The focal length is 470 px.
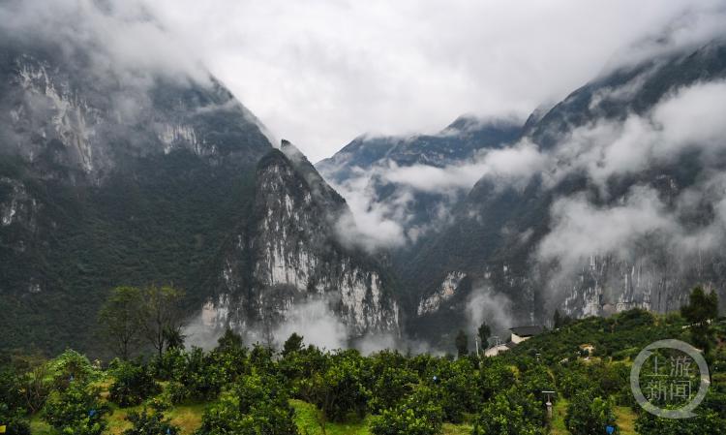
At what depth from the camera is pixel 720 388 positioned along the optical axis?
77.7 ft

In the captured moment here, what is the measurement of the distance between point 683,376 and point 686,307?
13.6 metres

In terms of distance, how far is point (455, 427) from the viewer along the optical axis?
65.0 ft

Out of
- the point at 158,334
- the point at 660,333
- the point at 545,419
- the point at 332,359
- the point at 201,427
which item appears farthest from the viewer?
the point at 660,333

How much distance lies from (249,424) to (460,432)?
8862mm

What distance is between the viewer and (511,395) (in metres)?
19.4

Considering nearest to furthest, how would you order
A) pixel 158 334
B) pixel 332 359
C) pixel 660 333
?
1. pixel 332 359
2. pixel 158 334
3. pixel 660 333

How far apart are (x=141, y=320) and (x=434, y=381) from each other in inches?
1087

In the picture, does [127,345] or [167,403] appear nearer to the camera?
[167,403]

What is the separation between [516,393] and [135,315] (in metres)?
32.6

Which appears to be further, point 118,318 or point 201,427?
point 118,318

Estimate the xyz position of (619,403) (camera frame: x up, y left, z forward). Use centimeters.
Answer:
(-953, -1313, 2433)

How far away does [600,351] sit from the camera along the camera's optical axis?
4359 centimetres

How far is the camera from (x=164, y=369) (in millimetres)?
23281

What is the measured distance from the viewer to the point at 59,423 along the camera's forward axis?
52.1 ft

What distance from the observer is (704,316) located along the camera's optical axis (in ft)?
102

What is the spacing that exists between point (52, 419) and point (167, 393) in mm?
5324

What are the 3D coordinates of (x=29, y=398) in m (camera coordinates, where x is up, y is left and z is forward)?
(-7.56, 13.92, 19.81)

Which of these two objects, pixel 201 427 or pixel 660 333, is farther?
pixel 660 333

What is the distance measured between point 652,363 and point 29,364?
4096 centimetres

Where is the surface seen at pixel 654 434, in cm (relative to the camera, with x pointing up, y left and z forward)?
(-727, -979, 1592)

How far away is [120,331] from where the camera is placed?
129 feet

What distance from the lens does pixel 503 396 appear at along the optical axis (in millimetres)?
18531
